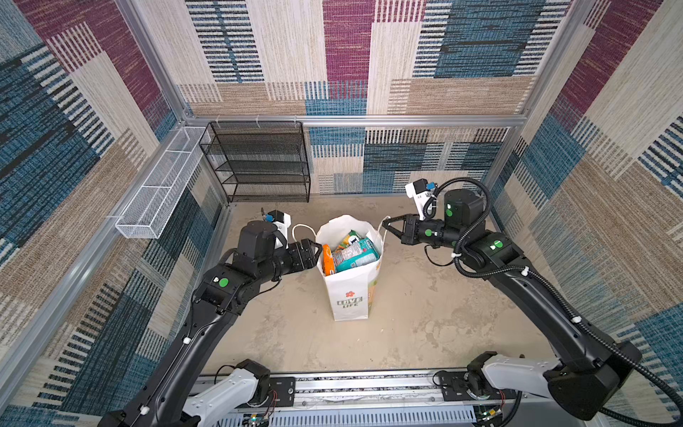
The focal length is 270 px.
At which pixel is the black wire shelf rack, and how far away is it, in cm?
(254, 161), 112.4 cm
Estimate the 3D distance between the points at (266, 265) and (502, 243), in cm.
44.9
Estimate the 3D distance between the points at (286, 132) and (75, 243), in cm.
68.8
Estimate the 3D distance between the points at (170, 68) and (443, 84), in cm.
87.0
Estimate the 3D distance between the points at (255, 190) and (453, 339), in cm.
99.1
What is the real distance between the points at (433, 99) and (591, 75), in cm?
41.6
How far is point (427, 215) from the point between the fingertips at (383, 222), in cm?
12.0
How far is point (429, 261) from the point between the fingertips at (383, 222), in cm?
14.5
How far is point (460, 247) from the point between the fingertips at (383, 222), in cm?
21.2
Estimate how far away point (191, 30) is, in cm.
75.5
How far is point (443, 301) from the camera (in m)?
0.930
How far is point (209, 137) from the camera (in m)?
0.947
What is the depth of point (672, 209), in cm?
55.0
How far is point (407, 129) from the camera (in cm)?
104.6
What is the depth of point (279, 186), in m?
1.230
